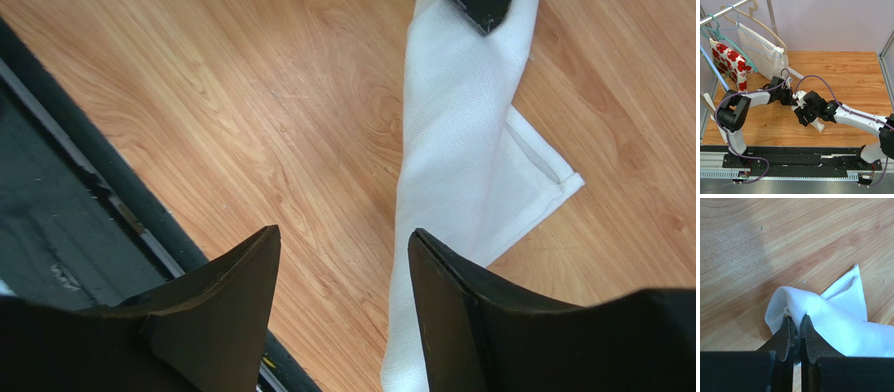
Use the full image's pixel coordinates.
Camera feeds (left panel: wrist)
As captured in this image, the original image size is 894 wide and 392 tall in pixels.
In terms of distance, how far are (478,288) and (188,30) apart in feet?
0.773

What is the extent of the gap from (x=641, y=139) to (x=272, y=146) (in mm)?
223

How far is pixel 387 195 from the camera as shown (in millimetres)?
231

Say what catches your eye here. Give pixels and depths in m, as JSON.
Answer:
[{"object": "napkin", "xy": [466, 162], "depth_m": 0.200}]

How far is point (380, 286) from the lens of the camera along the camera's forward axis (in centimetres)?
24.4

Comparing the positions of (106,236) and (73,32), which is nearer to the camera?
(73,32)

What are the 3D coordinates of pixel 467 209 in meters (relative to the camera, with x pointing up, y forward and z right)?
(-0.008, 0.203, 0.072)

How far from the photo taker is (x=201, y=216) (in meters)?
0.254

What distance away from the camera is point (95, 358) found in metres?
0.046

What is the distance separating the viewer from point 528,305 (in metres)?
0.067

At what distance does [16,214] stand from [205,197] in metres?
0.159

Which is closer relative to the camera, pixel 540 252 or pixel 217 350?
pixel 217 350

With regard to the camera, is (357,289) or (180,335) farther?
(357,289)

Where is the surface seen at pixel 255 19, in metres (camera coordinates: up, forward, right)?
(0.110, 0.220, -0.056)

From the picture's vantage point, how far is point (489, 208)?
22.2 centimetres

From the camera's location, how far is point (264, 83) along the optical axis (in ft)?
0.746

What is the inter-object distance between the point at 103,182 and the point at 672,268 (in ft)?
1.294

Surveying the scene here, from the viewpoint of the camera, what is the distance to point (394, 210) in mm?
232
